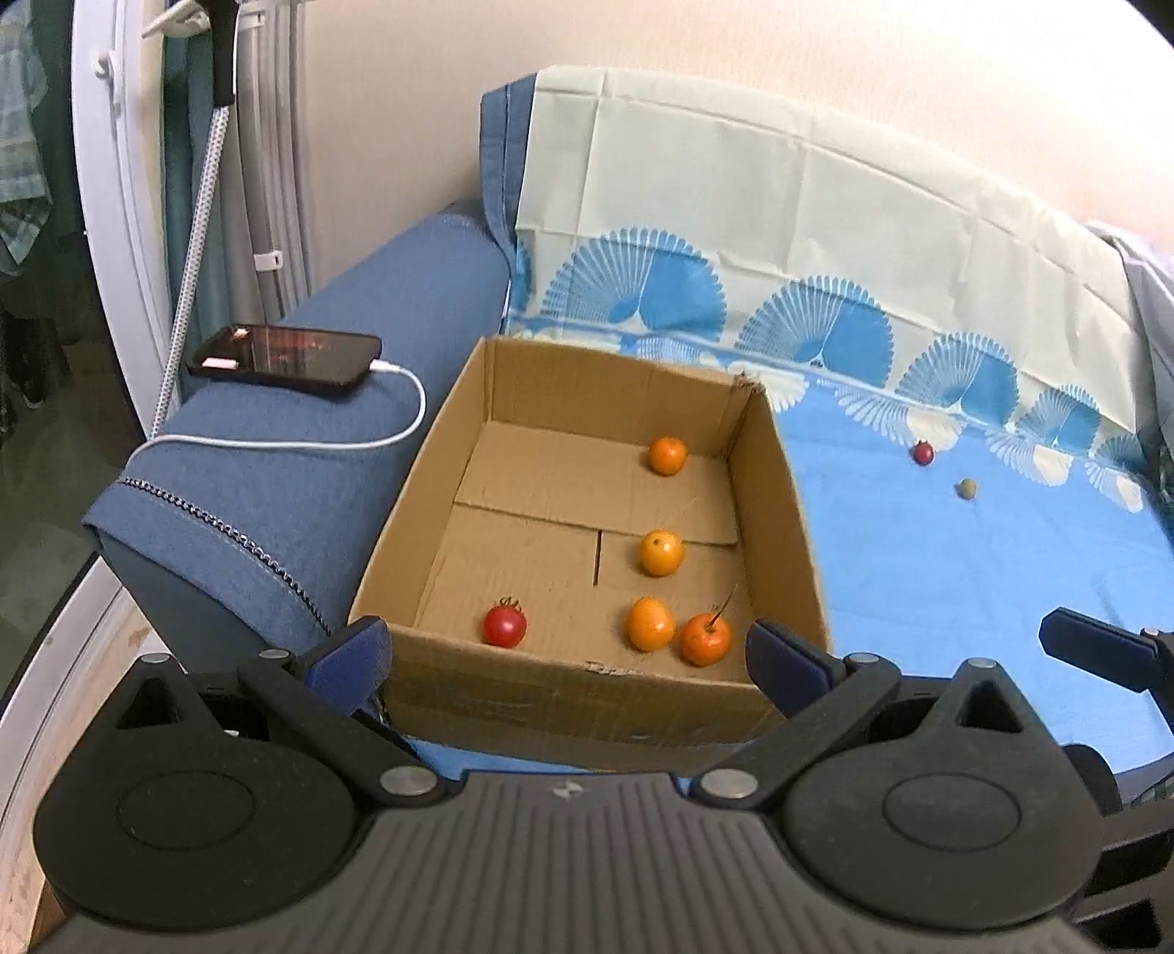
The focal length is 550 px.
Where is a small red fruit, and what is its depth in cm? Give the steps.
Position in the image: (503, 627)
Edges: (489, 610), (520, 641)
Size in pixels = √((520 - 489)² + (641 - 610)²) = 44 px
Real size ≈ 3.1 cm
Depth = focal length × real size / size in pixels = 550 × 3.1 / 44 = 38.8 cm
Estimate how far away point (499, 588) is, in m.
0.424
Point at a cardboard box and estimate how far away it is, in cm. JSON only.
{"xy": [532, 494], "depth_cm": 50.1}
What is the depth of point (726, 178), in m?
0.657
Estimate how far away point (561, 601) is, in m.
0.423
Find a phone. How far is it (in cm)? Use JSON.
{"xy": [303, 359], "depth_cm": 37.3}
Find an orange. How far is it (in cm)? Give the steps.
Position in the image: (650, 621)
Edges: (637, 600), (660, 647)
Size in pixels = √((660 - 637)² + (647 - 600)²) = 52 px
Real size ≈ 3.8 cm
Depth = focal length × real size / size in pixels = 550 × 3.8 / 52 = 40.2 cm
